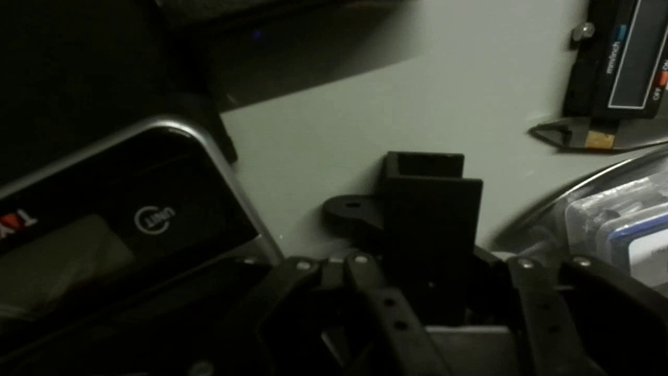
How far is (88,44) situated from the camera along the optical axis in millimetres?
122

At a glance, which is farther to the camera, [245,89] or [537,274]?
[245,89]

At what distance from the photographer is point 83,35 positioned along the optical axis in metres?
0.121

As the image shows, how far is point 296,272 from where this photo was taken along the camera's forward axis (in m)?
0.119

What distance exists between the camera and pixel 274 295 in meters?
0.107

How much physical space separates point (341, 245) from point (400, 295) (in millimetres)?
43

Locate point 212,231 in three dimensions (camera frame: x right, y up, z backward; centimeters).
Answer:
(-4.5, -1.5, -13.9)

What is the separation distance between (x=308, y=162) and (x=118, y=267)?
8.2 cm

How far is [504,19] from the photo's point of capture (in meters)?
0.147

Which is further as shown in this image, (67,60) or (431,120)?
(431,120)

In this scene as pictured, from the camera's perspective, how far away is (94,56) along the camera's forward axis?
123mm

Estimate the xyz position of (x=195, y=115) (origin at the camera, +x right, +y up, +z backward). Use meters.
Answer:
(-0.049, 0.026, -0.136)

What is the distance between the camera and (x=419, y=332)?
85 mm

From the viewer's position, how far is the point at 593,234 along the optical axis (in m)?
0.154

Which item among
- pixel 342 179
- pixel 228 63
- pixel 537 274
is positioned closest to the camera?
pixel 537 274

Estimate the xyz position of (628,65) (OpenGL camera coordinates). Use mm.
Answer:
(108, 46, -142)

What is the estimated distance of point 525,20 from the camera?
0.485ft

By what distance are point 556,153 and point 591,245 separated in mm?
41

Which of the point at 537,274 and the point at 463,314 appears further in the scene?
the point at 463,314

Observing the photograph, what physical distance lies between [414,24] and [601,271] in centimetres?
10.6

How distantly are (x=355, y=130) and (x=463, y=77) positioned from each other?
4.8cm

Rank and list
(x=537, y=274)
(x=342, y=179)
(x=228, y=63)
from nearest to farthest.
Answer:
(x=537, y=274)
(x=228, y=63)
(x=342, y=179)

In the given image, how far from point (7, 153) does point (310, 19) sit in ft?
0.370
